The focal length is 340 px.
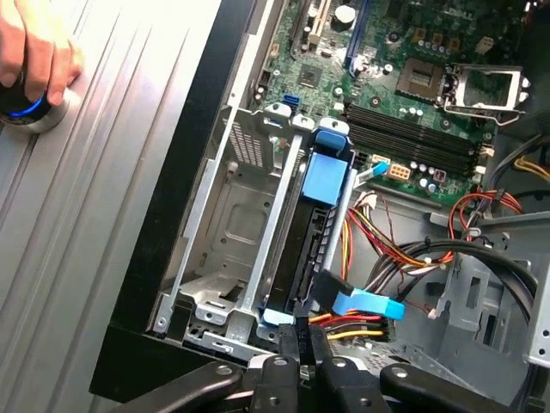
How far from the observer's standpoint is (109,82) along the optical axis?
366 millimetres

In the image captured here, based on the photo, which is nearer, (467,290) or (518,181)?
(467,290)

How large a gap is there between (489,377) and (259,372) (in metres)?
0.227

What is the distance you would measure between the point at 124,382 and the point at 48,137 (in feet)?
0.990

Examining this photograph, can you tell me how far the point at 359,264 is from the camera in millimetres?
343

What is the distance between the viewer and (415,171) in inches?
13.20

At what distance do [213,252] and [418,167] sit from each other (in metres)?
0.219

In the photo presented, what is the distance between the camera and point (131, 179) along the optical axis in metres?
0.355

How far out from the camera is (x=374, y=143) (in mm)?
336

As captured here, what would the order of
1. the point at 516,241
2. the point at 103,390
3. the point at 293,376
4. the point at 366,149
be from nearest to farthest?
1. the point at 293,376
2. the point at 103,390
3. the point at 516,241
4. the point at 366,149

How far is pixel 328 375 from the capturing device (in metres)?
0.106

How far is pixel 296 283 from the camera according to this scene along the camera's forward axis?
7.56 inches

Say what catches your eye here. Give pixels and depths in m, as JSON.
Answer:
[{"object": "disk", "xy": [308, 240], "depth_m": 0.195}, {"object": "blue flat connector", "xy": [369, 305], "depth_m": 0.177}, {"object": "round button", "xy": [26, 113], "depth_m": 0.335}]

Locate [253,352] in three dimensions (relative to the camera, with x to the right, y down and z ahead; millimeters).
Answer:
(-11, 73, 174)

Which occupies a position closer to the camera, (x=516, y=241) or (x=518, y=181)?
(x=516, y=241)

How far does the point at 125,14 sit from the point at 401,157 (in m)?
0.338

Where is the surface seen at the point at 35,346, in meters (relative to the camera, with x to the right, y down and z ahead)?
(-0.239, 0.135, 0.335)

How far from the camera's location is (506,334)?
29.3 centimetres
